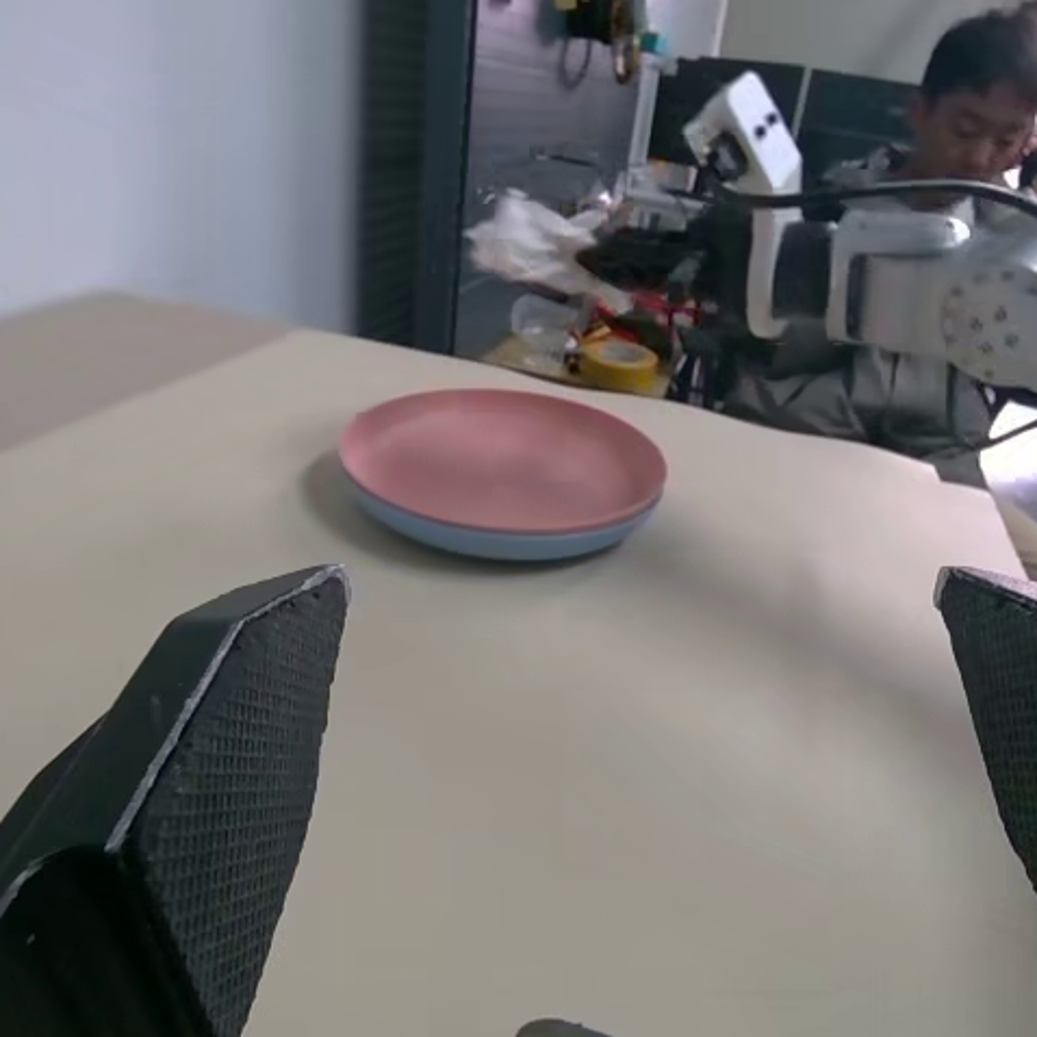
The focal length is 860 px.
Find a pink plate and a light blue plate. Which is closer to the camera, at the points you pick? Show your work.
Pink plate: pixel (493, 461), depth ≈ 55.4 cm
Light blue plate: pixel (445, 536), depth ≈ 43.7 cm
Comparison: 43.7 < 55.4
Closer to the camera: light blue plate
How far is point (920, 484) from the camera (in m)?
0.634
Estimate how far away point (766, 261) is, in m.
0.413
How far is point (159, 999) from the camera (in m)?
0.061
